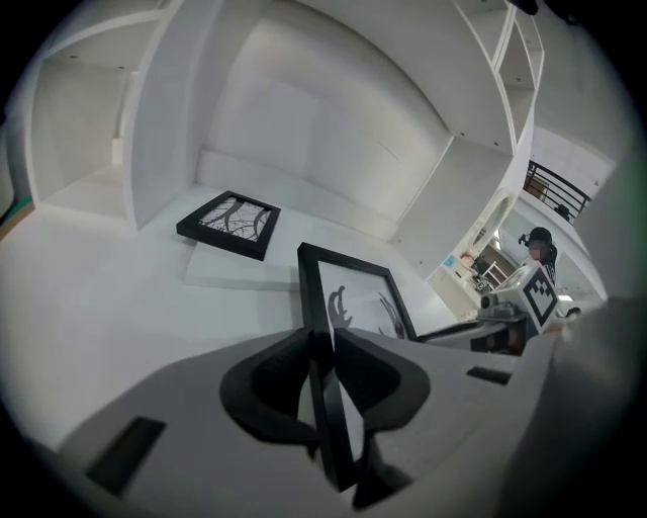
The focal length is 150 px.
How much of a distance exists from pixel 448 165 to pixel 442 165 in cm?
2.6

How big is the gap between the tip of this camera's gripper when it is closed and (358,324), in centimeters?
2.7

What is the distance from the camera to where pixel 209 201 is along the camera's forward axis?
202mm

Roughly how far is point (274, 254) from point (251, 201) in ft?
0.454

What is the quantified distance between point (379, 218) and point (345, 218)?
148 mm

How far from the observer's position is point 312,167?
1.215 feet

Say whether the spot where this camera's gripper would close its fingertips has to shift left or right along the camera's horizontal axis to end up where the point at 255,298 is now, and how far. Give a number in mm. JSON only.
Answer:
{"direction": "left", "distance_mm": 81}

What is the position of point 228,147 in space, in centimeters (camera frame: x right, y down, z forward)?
(-22.0, -25.4, 27.8)

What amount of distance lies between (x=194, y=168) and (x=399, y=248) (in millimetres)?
698

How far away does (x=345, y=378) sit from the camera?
3.33 inches

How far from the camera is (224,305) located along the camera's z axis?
0.131 metres

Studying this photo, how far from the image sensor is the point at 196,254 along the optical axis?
142 millimetres

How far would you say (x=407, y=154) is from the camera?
1.360 feet

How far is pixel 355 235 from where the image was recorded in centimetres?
46.5

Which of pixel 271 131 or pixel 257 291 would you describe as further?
pixel 271 131

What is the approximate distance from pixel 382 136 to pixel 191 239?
1.684 feet

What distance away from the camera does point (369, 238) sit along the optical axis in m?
0.522

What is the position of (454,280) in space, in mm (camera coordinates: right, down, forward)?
(854, 162, 808)

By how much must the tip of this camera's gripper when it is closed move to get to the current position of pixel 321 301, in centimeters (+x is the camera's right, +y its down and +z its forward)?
(-0.9, -1.6, 1.2)

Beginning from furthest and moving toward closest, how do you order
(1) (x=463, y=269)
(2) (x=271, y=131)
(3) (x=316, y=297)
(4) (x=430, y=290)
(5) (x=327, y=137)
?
(1) (x=463, y=269)
(4) (x=430, y=290)
(5) (x=327, y=137)
(2) (x=271, y=131)
(3) (x=316, y=297)

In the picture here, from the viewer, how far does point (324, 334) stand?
0.355ft

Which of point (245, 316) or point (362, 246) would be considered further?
point (362, 246)

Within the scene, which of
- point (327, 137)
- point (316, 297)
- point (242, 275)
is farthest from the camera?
point (327, 137)

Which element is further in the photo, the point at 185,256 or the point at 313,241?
the point at 313,241

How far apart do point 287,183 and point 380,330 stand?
381 millimetres

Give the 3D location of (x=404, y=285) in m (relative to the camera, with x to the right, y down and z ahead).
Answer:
(0.204, 0.075, 0.351)

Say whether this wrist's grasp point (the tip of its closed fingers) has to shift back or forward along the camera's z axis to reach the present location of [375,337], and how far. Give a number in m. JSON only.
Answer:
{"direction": "back", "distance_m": 0.029}
